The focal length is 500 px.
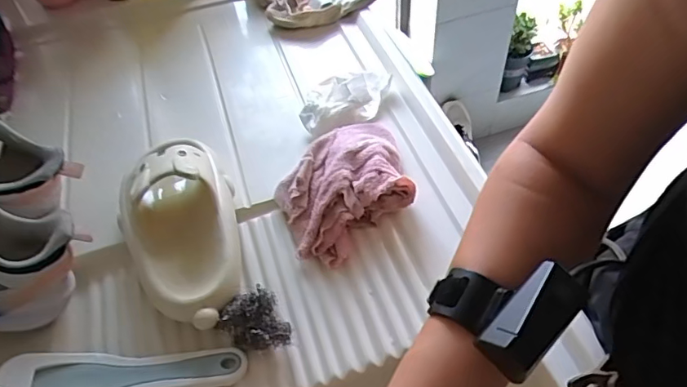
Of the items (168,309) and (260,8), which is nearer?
(168,309)

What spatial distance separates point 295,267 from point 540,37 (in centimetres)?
138.6

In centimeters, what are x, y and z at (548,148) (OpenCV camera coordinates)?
(13.9, -3.1, 33.9)

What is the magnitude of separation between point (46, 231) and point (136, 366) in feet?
0.48

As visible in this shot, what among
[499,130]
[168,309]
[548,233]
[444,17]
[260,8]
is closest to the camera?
[548,233]

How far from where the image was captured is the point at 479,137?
5.680ft

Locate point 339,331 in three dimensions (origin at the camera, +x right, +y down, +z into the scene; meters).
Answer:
(-0.003, 0.125, 0.457)

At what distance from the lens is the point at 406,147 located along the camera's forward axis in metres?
0.57

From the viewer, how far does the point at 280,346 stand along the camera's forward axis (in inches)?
17.38

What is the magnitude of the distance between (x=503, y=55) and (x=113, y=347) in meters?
1.37

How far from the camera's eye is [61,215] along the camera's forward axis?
1.439 ft

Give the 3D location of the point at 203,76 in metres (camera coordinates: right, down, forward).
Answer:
(-0.196, -0.164, 0.703)

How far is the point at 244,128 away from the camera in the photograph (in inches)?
23.60

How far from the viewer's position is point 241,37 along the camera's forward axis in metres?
0.73

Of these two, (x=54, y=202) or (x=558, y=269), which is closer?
(x=558, y=269)

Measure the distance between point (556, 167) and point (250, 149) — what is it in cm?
35.2

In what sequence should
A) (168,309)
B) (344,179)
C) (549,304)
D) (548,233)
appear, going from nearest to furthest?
(549,304) → (548,233) → (168,309) → (344,179)

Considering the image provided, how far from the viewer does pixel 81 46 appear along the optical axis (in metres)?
0.69

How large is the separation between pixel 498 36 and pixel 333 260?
3.933 feet

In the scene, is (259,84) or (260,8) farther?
(260,8)

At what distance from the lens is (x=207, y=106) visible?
0.69 m

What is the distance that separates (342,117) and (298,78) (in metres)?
0.20

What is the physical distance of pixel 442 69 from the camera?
4.778 ft
